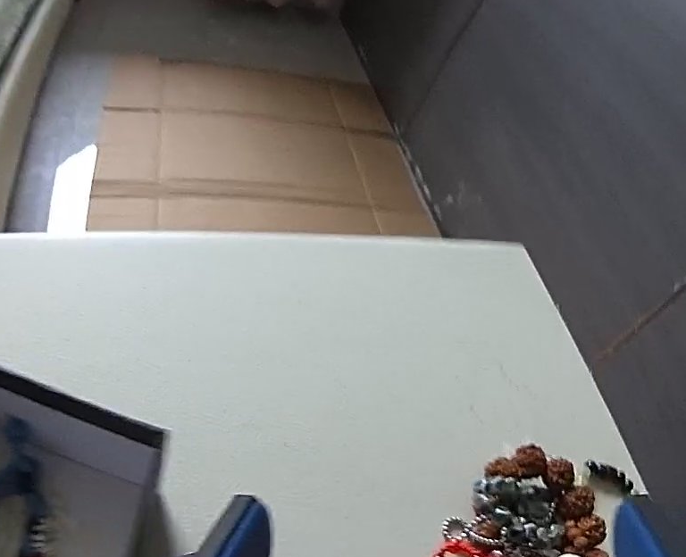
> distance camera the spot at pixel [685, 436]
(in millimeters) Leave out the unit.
581
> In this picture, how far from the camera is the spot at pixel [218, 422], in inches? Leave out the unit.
9.5
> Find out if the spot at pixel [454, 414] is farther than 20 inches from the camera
No
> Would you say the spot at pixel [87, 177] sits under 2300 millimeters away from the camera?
Yes
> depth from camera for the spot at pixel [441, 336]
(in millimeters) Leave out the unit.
318
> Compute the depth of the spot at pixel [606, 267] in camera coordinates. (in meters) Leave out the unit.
0.725
